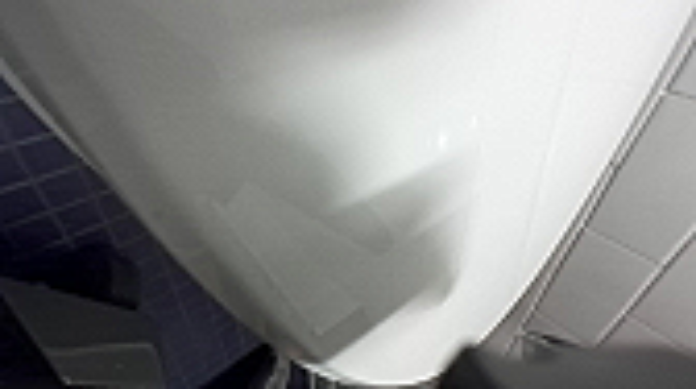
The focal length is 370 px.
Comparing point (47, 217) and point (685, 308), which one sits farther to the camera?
point (47, 217)

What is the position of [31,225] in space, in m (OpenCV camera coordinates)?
(-0.405, 0.027, 0.477)

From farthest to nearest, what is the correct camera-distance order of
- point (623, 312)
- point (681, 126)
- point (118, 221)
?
point (118, 221), point (623, 312), point (681, 126)

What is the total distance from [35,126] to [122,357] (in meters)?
0.291

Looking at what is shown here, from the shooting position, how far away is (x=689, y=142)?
0.327 m

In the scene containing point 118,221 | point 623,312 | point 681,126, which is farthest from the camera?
point 118,221

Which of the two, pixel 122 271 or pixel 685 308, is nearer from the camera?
pixel 685 308

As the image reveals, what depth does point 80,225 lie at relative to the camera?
52.2 centimetres

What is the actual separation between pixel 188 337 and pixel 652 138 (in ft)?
2.735

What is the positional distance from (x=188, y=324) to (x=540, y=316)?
0.654 meters

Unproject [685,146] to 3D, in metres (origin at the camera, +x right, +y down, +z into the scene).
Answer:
(0.309, -0.053, 0.330)

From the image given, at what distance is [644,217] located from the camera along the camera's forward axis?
0.373 m

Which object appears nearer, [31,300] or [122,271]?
[31,300]

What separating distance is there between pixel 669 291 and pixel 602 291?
0.062 metres

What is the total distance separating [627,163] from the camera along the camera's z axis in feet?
1.205

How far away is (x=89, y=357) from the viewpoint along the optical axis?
356 mm

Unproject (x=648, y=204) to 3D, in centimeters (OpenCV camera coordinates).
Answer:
(30.6, 0.0, 36.7)

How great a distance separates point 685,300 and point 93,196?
723 millimetres

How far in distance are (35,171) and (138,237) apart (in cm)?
17.6

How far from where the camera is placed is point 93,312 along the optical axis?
15.80 inches

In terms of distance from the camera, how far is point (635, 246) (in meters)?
0.387

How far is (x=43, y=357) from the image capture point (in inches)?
12.64

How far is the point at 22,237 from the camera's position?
47.7 cm
